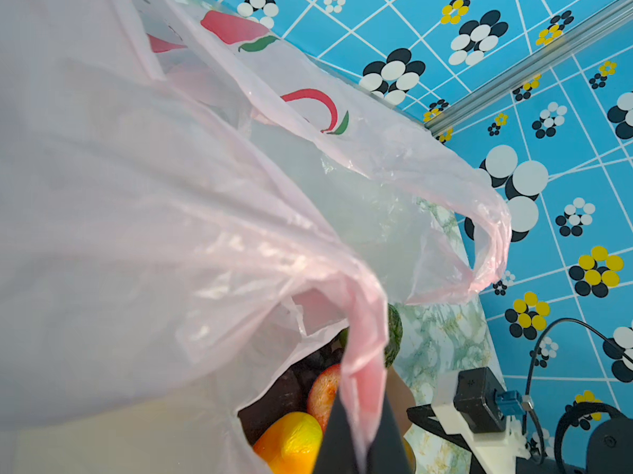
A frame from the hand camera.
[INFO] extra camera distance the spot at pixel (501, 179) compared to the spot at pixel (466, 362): 13.9 cm
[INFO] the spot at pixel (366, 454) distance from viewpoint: 7.2 cm
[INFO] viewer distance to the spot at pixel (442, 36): 65.3 cm
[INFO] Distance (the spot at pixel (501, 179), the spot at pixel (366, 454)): 86.8 cm
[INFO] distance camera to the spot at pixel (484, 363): 70.4 cm
